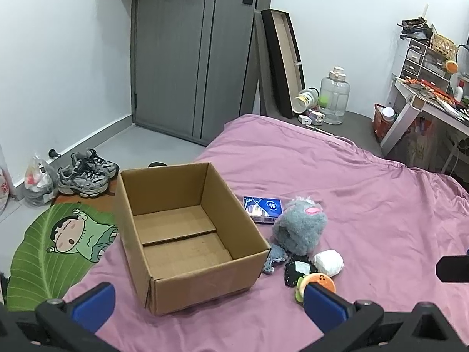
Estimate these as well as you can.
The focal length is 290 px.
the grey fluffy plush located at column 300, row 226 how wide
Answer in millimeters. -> 72 millimeters.
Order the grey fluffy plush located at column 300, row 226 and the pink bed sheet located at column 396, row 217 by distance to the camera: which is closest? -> The grey fluffy plush.
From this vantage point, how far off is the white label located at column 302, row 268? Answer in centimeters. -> 43.5 centimeters.
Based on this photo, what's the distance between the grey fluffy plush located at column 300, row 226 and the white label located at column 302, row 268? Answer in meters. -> 0.067 meters.
